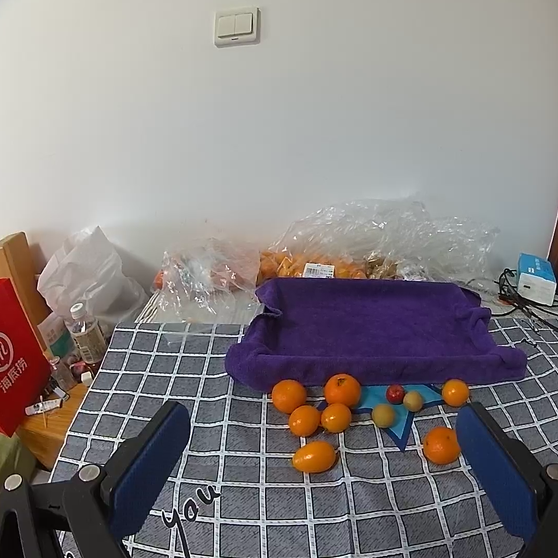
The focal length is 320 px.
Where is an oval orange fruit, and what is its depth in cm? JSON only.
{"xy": [287, 393], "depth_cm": 34.4}
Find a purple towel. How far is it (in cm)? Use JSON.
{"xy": [319, 328], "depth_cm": 47.9}
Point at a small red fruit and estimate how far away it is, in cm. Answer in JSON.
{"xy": [394, 393], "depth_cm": 36.0}
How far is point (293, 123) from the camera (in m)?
0.544
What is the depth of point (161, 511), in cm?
23.2
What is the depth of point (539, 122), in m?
0.522
